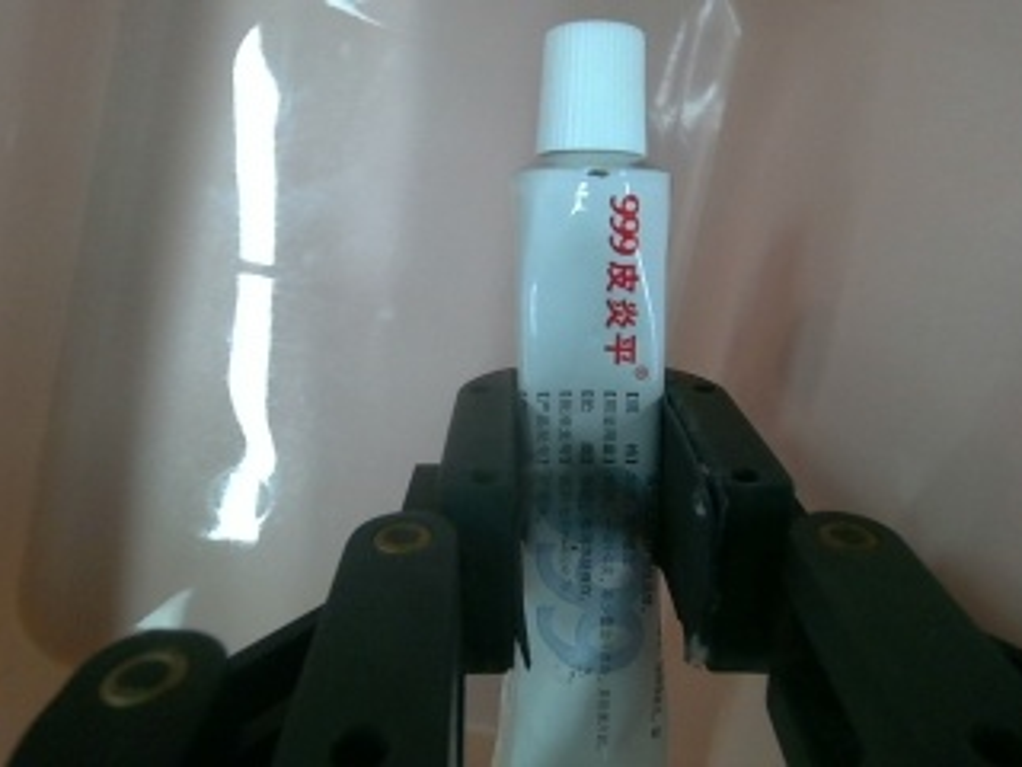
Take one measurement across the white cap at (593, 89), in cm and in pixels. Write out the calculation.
Physical span: about 1.4 cm
Endpoints: (544, 89), (643, 89)
Apparent span = 643 - 544 = 99 px
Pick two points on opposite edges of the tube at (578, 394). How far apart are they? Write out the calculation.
Physical span: about 1.8 cm
Endpoints: (524, 394), (658, 395)
Apparent span = sqrt((658 - 524)^2 + (395 - 394)^2) = 134 px
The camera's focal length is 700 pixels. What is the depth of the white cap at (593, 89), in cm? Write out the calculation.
Depth = focal length * physical span / apparent span = 700 * 1.4 / 99 = 9.9 cm
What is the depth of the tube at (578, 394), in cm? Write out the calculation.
Depth = focal length * physical span / apparent span = 700 * 1.8 / 134 = 9.4 cm
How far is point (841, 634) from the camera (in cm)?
6.1
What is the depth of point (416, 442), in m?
0.176
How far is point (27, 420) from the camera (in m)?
0.160
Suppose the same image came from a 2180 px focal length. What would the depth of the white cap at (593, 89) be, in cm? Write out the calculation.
Depth = focal length * physical span / apparent span = 2180 * 1.4 / 99 = 30.8 cm
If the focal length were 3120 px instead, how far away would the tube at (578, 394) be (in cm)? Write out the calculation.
Depth = focal length * physical span / apparent span = 3120 * 1.8 / 134 = 41.9 cm
